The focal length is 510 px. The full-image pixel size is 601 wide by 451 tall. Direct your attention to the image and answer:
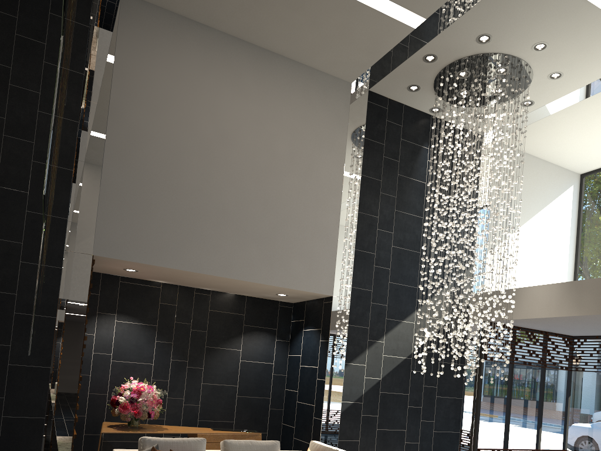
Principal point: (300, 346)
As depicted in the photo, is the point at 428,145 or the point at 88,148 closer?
the point at 88,148

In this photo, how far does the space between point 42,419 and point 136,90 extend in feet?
13.0

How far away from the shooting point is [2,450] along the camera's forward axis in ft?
17.7

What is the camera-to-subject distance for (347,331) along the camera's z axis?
7.36 meters

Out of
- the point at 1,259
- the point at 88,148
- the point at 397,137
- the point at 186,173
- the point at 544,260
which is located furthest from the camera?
the point at 544,260

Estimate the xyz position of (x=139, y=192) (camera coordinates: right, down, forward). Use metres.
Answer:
(-1.92, -1.84, 6.04)

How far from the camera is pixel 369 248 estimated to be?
24.7ft

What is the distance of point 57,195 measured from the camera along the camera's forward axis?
222 inches

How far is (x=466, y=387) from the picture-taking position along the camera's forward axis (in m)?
8.41

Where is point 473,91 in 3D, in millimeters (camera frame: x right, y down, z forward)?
(2337, -3458, 6844)

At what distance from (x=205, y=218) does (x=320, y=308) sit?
2.15 m

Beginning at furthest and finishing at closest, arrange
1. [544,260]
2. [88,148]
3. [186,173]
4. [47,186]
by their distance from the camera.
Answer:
1. [544,260]
2. [186,173]
3. [88,148]
4. [47,186]

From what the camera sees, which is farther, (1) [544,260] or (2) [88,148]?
(1) [544,260]

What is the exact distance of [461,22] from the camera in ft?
19.5

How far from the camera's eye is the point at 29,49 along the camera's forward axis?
5.51 metres

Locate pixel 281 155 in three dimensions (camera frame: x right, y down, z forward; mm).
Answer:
(-259, -2607, 6881)

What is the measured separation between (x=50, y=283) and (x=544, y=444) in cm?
848

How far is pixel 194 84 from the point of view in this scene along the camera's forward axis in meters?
6.34

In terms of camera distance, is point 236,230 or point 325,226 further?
point 325,226

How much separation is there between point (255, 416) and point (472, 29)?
5999 mm

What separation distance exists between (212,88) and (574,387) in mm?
8003

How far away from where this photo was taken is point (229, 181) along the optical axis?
6.55m

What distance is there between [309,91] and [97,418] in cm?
544
